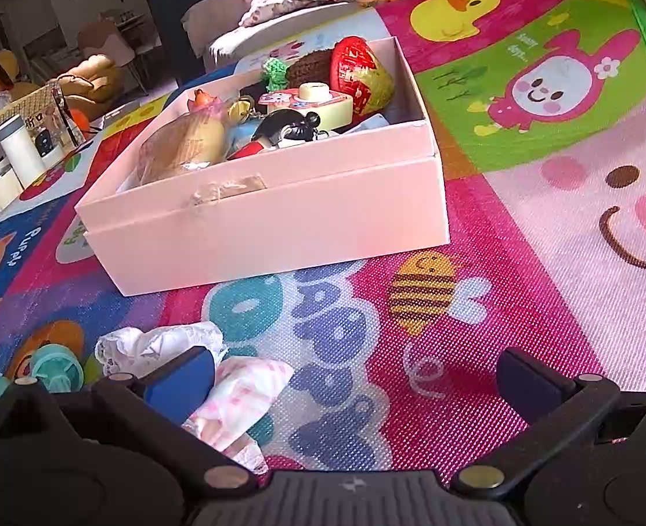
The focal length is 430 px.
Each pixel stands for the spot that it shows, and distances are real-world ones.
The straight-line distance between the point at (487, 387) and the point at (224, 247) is 5.7 in.
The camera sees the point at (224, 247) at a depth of 8.7 in.
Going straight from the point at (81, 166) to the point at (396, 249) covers 18.1 in.
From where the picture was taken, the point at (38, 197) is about 18.9 in away.
